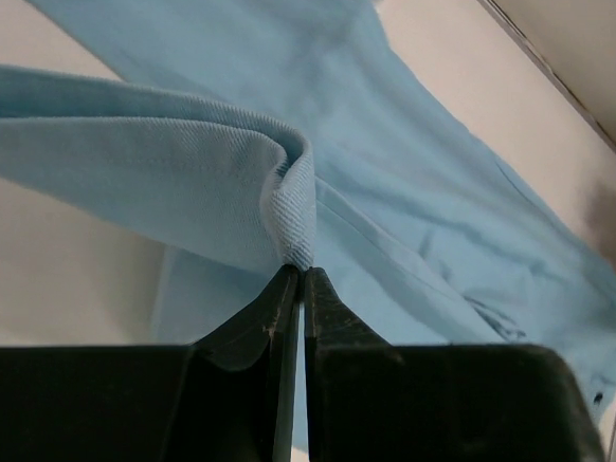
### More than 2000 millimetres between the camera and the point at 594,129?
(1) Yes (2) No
2

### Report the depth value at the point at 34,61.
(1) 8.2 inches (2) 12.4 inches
2

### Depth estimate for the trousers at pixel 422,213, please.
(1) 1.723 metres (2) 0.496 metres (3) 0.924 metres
2

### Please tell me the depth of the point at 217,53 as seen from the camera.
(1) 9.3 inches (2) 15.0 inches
2

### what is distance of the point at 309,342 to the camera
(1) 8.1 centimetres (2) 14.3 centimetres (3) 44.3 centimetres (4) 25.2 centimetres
1

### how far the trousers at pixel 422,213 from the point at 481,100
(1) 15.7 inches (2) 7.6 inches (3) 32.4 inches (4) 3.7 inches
2

